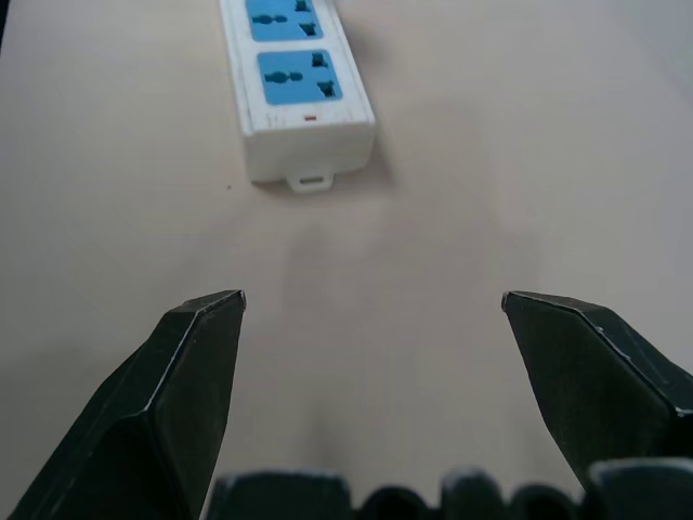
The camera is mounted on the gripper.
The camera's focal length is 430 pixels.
Point (482,220) is further than point (626,346) by how much? A rough figure will do. Reply in plain English. Point (482,220) sits 14 cm further back.
Point (390,170) is further than point (605,354) by how much? A rough figure will do. Reply in plain English. Point (390,170) sits 14 cm further back.
Point (286,153) is further than point (165,381) by how much? A rough figure will do. Reply in plain English. Point (286,153) sits 12 cm further back.
How far from the camera would you say point (330,68) is? A rough figure will do. Reply in plain English. It's 19 cm away.
Next, the distance between point (605,354) and point (390,170). A rough figure will do. Reply in plain English. It's about 16 cm.
